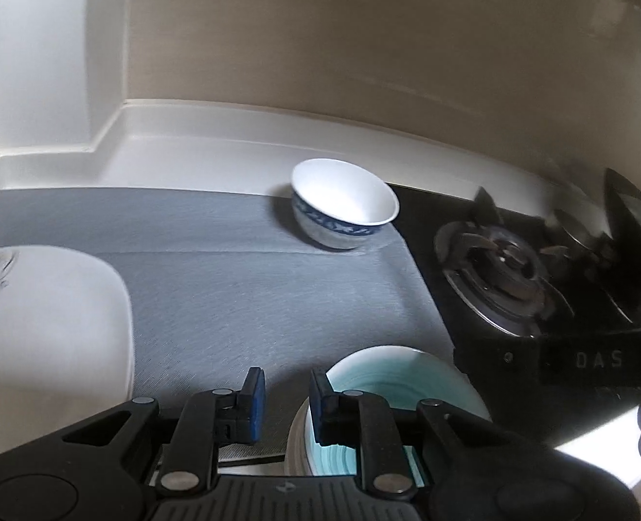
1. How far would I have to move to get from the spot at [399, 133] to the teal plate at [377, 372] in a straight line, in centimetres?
47.1 centimetres
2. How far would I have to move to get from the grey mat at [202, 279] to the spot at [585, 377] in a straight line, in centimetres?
47.6 centimetres
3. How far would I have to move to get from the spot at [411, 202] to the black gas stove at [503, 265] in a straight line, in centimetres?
16.8 centimetres
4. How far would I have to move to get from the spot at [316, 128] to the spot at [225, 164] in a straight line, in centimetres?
15.7 centimetres
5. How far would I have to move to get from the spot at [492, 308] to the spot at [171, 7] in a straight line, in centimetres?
55.7 centimetres
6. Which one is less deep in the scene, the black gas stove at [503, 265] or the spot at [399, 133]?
The black gas stove at [503, 265]
